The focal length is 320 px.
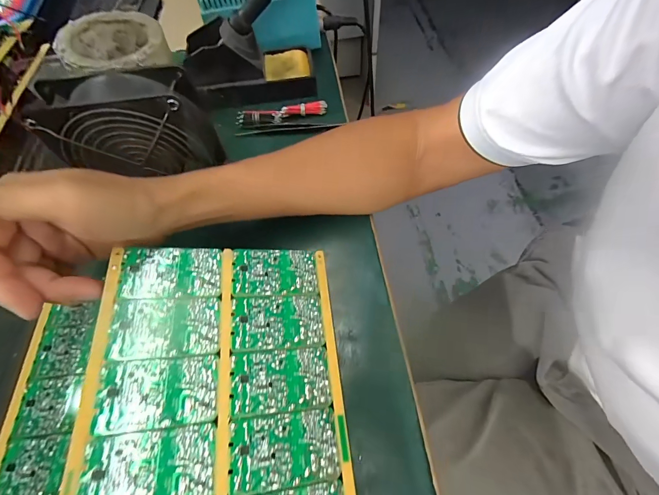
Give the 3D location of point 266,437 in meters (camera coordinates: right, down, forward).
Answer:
(-0.036, 0.110, 0.185)

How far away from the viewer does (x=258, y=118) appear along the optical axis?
37.3 centimetres

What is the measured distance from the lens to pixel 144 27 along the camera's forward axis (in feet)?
1.14

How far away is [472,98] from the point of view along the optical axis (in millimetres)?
252

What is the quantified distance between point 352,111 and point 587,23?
162.3 centimetres

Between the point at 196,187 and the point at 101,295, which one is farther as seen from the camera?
the point at 196,187

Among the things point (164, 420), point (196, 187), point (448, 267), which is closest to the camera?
point (164, 420)

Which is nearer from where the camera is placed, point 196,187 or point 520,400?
point 196,187

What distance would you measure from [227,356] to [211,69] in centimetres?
32.9

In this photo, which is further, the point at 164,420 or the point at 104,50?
the point at 104,50

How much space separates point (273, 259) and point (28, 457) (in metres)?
0.20

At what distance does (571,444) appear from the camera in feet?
1.10

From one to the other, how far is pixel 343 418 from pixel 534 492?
0.26 metres

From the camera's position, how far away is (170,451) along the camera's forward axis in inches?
6.73

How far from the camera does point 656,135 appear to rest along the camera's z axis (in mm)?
177

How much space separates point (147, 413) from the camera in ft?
0.58

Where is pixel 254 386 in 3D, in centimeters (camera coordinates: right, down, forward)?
(-4.6, 8.5, 19.7)

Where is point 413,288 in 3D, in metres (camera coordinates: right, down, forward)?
(0.288, 0.140, 1.099)

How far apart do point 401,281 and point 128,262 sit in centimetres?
97.9

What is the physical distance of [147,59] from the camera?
0.32 m

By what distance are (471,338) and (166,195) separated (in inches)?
14.85

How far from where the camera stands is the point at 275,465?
180 mm

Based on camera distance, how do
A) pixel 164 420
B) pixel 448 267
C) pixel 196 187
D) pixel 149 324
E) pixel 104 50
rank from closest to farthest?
pixel 164 420 → pixel 149 324 → pixel 196 187 → pixel 104 50 → pixel 448 267
